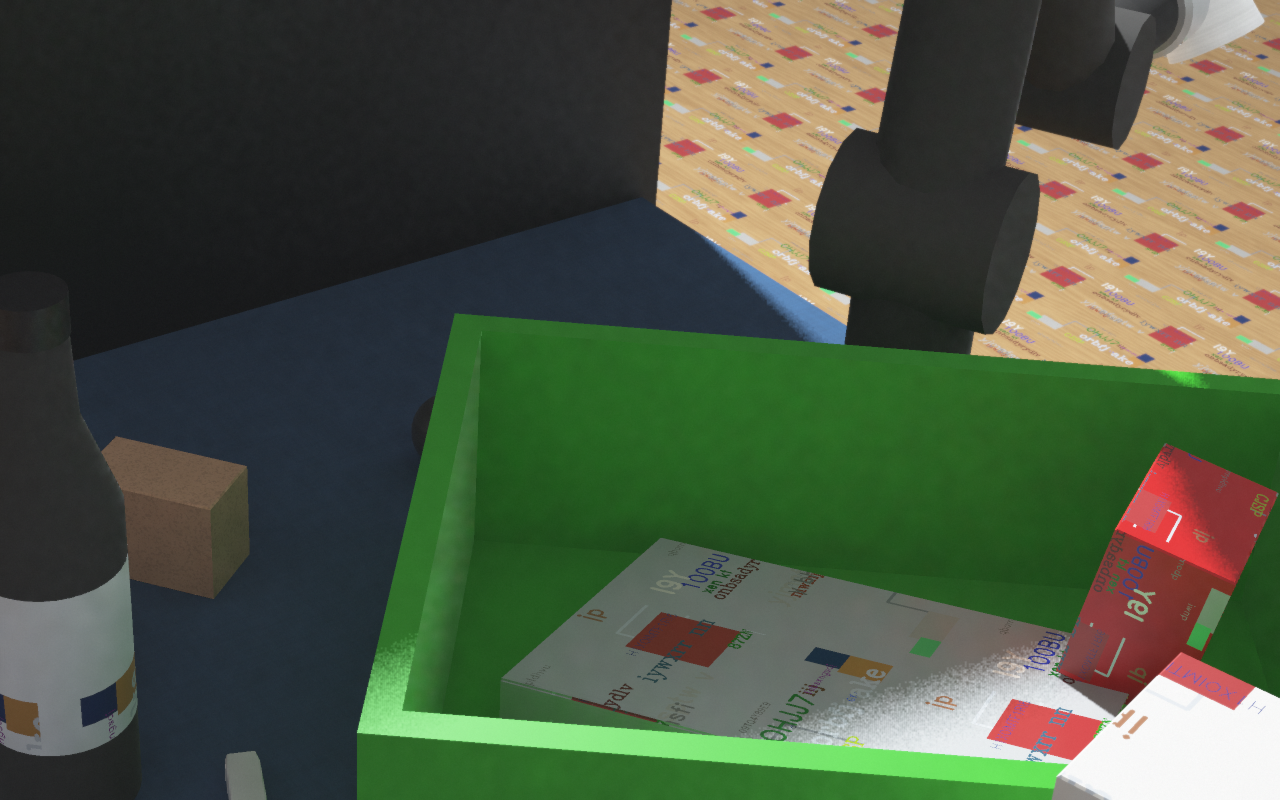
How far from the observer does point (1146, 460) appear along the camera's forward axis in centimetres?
104.2

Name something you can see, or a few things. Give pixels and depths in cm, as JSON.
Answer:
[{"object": "box", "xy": [1166, 572], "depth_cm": 89.5}]

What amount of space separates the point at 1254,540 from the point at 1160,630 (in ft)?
0.17

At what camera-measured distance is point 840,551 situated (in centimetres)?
107.6

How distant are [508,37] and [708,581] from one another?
0.42 meters

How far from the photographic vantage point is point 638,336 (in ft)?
3.37

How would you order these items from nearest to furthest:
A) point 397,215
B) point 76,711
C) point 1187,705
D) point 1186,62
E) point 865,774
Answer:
point 1187,705 < point 865,774 < point 76,711 < point 397,215 < point 1186,62

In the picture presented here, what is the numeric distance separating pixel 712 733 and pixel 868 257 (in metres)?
0.28

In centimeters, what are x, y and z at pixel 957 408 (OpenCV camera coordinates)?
(14.7, 0.4, 103.1)

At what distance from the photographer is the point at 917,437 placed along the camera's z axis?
3.414 ft

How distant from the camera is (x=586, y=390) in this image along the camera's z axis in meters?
1.03

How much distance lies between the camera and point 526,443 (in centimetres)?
105.1

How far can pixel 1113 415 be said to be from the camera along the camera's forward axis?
1030 mm

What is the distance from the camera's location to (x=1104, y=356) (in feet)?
10.52

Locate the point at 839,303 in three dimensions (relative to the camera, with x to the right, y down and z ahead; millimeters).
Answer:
(294, -142, 3287)

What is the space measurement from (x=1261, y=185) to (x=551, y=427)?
292.5cm

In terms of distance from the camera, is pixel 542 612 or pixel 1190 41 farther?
pixel 1190 41

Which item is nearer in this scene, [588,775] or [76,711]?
[588,775]
